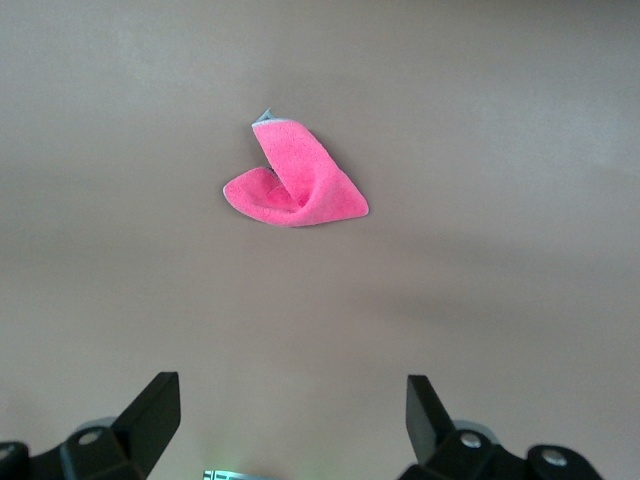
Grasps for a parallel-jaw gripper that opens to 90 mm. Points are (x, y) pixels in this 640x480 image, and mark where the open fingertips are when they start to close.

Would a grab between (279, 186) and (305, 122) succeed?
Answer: Yes

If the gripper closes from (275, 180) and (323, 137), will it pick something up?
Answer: Yes

